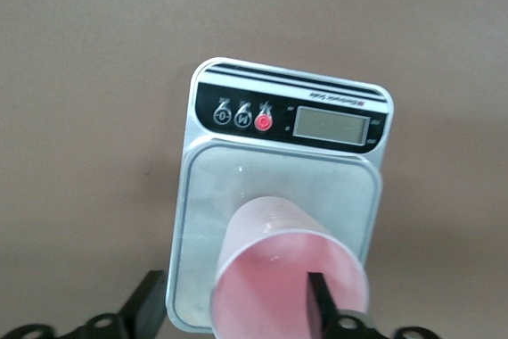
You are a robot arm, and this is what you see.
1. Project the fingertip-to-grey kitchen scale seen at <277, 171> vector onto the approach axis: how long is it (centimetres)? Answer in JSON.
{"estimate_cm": 8.0}
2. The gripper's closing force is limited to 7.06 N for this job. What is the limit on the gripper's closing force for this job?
The closing force is limited to 7.06 N.
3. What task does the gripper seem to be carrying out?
It seems to be placing a cup on a kitchen scale or lifting it off.
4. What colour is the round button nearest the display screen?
Red or pinkish red
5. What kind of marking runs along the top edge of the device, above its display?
Dark stripes run along the top edge of the device.
